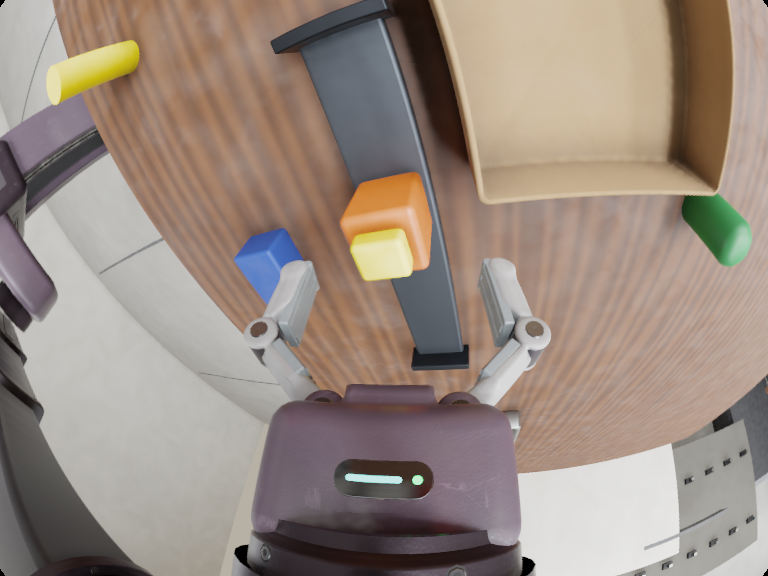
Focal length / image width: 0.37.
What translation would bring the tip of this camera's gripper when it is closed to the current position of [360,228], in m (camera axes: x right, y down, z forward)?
(-0.020, -0.028, 0.048)

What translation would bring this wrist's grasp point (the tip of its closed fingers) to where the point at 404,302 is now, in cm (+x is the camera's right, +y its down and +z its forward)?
(1.6, 2.2, 17.7)

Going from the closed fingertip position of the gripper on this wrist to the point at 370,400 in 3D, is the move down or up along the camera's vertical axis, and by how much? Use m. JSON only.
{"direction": "down", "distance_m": 0.033}

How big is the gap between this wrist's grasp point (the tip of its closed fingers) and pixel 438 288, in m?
0.162

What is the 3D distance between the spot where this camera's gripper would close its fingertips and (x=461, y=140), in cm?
12.6

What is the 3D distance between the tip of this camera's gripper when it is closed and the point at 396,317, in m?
0.221

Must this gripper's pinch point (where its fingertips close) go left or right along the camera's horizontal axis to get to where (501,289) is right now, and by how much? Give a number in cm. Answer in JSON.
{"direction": "right", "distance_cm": 3.7}

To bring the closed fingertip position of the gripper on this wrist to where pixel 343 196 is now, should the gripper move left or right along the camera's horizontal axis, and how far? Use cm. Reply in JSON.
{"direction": "left", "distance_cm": 4.0}

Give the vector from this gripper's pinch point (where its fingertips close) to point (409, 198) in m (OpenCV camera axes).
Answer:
(0.009, -0.045, 0.042)

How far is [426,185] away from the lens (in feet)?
0.658

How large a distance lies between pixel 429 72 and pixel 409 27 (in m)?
0.035

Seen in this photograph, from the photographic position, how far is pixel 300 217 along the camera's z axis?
254mm

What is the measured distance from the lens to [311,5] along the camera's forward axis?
12.0 cm

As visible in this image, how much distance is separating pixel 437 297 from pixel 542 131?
182 millimetres

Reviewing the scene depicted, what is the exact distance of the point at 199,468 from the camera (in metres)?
3.180

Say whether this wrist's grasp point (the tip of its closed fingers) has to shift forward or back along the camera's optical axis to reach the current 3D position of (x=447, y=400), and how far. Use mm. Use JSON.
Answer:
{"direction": "back", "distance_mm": 50}

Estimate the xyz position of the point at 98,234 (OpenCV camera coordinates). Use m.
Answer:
(-2.599, -0.487, 1.651)

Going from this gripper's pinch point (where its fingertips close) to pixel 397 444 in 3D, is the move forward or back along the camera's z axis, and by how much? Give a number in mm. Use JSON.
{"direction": "back", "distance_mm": 68}

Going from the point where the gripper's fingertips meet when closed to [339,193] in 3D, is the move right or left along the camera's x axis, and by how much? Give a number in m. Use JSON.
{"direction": "left", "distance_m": 0.043}

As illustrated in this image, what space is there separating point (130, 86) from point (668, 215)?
0.541m
